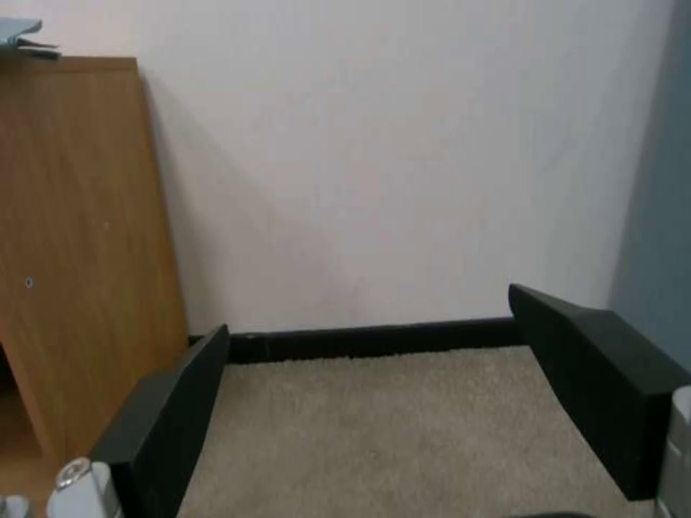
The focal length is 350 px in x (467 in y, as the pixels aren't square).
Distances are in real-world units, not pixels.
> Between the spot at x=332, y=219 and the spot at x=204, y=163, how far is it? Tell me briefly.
Best guess: 229 millimeters.
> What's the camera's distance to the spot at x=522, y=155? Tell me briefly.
I'd say 598 millimeters.
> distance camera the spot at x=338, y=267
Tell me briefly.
The depth is 654 millimeters.
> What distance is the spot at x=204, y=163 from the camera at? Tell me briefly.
The camera is 589 millimeters from the spot at x=204, y=163.
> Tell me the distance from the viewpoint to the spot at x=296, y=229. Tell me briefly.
The spot at x=296, y=229 sits about 629 millimeters away.
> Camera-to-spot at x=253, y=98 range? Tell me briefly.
561 millimeters from the camera.
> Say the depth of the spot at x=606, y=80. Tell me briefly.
564 millimeters, roughly.
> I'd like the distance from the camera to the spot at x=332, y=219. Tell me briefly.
Maybe 625 millimeters.
